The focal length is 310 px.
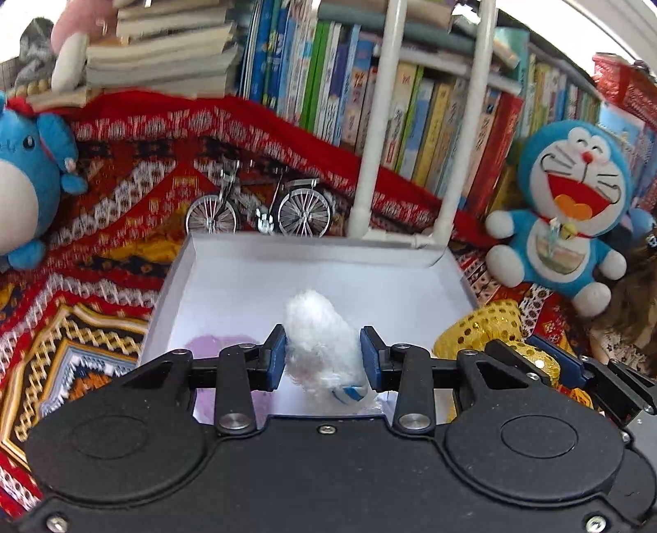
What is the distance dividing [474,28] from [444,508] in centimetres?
42.6

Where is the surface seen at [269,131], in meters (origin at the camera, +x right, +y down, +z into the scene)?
(-0.065, -0.145, 0.325)

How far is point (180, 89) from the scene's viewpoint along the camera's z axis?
0.263m

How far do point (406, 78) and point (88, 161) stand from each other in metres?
0.425

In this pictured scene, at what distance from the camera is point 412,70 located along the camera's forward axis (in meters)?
0.316

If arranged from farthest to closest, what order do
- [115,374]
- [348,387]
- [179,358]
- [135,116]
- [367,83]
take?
[367,83] > [135,116] > [115,374] > [348,387] > [179,358]

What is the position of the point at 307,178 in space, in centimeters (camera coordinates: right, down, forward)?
(-2.2, -9.6, 35.8)

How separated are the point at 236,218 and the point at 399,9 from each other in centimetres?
31.1

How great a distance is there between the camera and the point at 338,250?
13.56 inches

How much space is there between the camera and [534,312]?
0.339 meters

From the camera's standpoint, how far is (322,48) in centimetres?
29.1

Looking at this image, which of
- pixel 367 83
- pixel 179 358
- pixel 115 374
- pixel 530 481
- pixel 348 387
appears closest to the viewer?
pixel 530 481

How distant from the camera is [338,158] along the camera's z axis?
0.346 metres

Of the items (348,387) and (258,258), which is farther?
(258,258)

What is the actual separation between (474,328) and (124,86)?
0.419 meters

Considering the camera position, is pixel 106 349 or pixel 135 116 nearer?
pixel 106 349

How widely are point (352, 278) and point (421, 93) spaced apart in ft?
0.842

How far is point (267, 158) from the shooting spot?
349 mm

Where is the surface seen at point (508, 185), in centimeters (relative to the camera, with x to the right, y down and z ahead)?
(26.2, -10.6, 37.8)

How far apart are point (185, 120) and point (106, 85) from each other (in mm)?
119

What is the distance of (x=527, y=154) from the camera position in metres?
0.320

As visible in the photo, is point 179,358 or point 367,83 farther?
point 367,83

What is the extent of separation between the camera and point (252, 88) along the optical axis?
0.303 m
